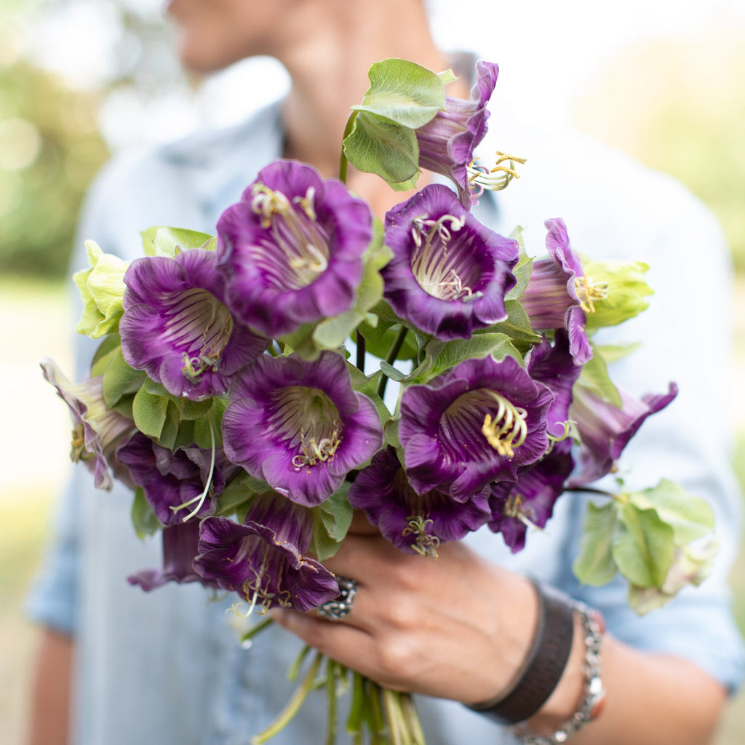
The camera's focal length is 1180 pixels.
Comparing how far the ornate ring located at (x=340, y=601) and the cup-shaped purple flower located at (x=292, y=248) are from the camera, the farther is the ornate ring.
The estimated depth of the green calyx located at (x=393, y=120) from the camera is 44 cm.
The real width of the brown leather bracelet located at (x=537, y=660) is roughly 2 cm.
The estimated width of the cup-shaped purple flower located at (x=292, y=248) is 6 cm.
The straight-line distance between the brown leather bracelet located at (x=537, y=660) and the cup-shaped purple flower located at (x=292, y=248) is 27 cm.
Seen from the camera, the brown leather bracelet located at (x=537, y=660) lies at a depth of 58 cm.
